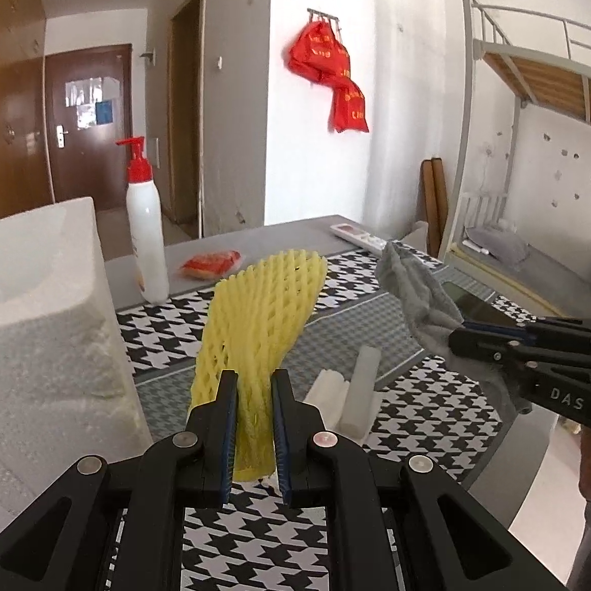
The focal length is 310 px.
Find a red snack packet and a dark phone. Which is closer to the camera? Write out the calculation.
Red snack packet: pixel (204, 266), depth ≈ 42.1 cm
Dark phone: pixel (475, 309), depth ≈ 35.1 cm
Depths: 35.1 < 42.1
Closer to the camera: dark phone
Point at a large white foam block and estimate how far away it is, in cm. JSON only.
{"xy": [11, 432], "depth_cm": 9.2}
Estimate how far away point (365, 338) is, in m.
0.33
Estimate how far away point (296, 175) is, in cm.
146.0
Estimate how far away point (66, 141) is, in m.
2.75
